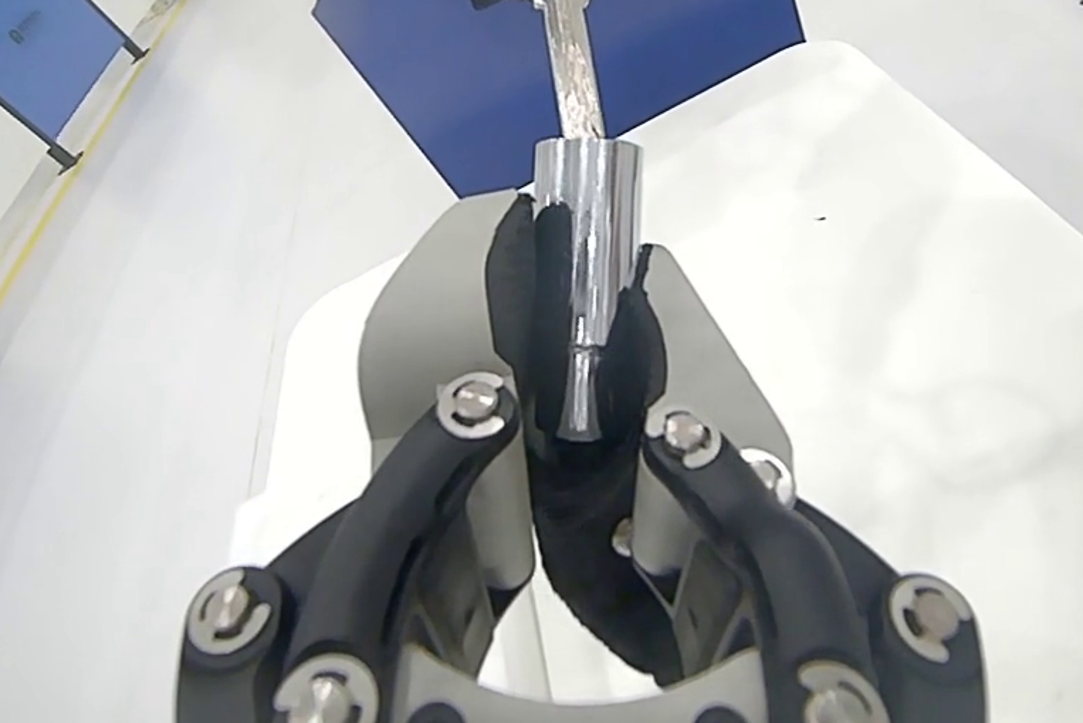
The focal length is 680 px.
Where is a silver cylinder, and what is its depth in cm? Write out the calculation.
Location: (595, 178)
Opposite edges: (587, 138), (587, 439)
Size in pixels = 439 - 138 = 301 px
Actual size ≈ 5.2 cm
Distance from the camera = focal length × actual size / size in pixels = 680 × 5.2 / 301 = 11.7 cm
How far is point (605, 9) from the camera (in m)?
0.63
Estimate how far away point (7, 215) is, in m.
3.32
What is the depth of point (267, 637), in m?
0.07
